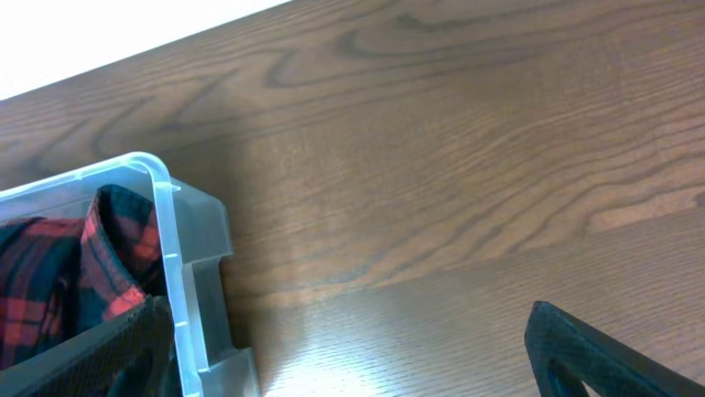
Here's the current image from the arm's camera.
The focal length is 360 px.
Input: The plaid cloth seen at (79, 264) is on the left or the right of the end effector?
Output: Left for the plaid cloth.
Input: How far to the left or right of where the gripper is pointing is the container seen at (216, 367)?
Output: Looks like 10.9 cm left.
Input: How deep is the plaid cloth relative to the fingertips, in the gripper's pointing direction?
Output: Something like 14.4 cm.
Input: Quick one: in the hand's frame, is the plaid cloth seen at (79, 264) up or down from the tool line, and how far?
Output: The gripper should go 8.2 cm down.
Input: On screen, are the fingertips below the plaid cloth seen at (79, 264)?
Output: Yes.
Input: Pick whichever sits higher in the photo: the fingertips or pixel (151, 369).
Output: The fingertips are higher in the photo.
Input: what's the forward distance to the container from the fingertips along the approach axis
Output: Roughly 13.3 cm.
